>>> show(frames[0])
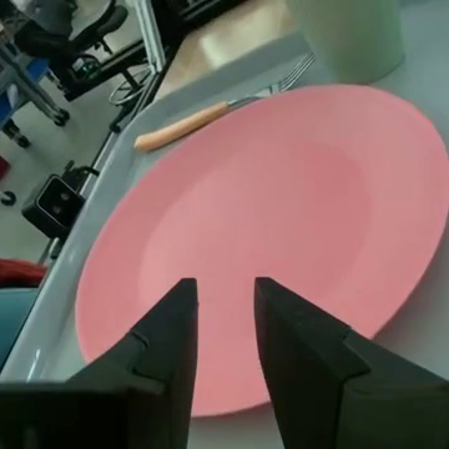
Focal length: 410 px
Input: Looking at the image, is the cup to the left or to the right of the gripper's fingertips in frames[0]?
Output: right
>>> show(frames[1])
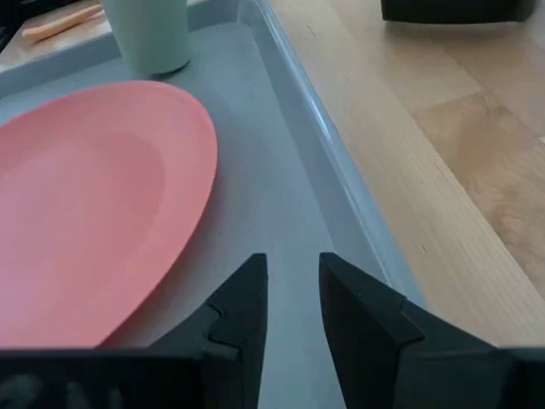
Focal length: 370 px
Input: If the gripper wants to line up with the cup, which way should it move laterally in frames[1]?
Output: left
